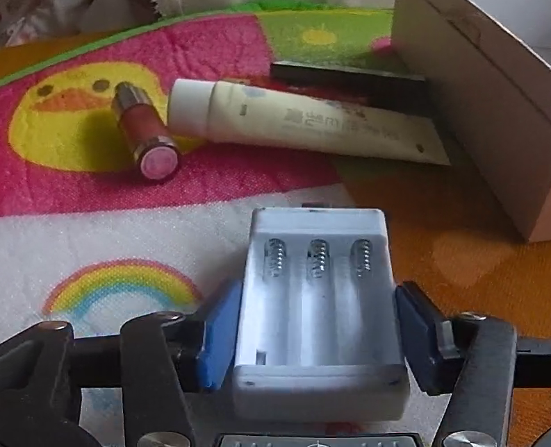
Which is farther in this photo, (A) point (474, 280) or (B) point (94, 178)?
(B) point (94, 178)

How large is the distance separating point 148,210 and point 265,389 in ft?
0.371

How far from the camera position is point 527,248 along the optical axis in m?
0.191

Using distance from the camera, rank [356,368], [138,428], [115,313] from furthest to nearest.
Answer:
[115,313]
[356,368]
[138,428]

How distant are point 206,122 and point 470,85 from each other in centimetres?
12.3

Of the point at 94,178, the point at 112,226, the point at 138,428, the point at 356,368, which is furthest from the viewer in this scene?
the point at 94,178

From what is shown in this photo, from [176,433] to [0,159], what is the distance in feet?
0.684

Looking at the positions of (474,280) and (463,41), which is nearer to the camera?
(474,280)

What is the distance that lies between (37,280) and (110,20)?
0.978ft

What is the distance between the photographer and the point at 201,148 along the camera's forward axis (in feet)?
0.792

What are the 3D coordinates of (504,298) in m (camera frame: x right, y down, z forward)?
(0.081, 0.029, 0.173)

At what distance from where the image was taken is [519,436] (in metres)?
0.132

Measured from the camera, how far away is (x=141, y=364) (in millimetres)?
83

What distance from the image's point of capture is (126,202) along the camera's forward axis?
0.209 meters

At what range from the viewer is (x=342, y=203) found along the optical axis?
21.3 centimetres

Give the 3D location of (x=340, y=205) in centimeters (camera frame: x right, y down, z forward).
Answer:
(2.7, -0.7, 21.2)

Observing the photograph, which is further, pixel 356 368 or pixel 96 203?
pixel 96 203

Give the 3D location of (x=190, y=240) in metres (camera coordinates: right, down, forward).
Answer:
(-0.032, 0.007, 0.194)

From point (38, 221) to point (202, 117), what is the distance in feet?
0.276

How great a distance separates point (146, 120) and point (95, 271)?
77 millimetres

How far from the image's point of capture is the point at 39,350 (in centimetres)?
8.6

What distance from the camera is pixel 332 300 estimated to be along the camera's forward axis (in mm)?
135

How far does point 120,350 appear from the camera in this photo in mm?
88
